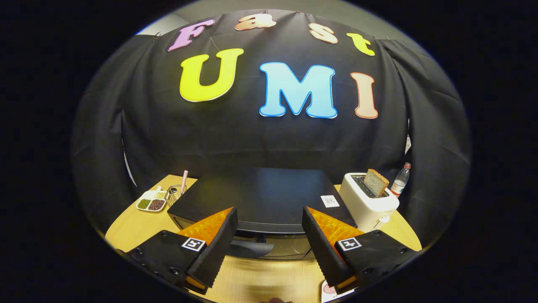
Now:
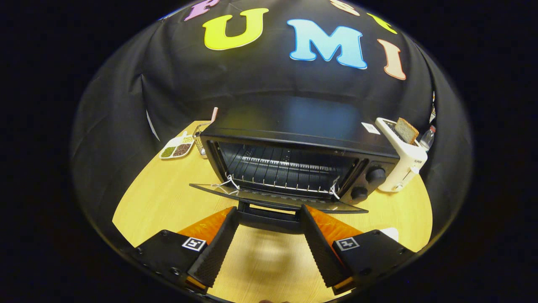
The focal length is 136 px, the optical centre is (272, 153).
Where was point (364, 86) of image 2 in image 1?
[334, 136]
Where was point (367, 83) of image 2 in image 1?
[337, 132]
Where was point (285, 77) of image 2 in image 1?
[254, 136]
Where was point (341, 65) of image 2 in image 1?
[310, 118]
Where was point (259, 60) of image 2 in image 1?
[230, 118]
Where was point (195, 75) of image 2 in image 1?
[172, 127]
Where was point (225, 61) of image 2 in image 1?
[198, 114]
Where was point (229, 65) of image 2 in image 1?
[202, 121]
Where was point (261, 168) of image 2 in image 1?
hidden
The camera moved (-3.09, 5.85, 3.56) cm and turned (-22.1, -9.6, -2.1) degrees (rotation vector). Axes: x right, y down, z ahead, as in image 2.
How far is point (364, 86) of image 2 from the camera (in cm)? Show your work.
Same point in image 1: (334, 136)
Lens distortion: too large to triangulate
Estimated depth: about 40.8 cm
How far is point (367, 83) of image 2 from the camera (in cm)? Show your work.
Same point in image 1: (337, 132)
Lens distortion: too large to triangulate
Estimated depth: about 39.3 cm
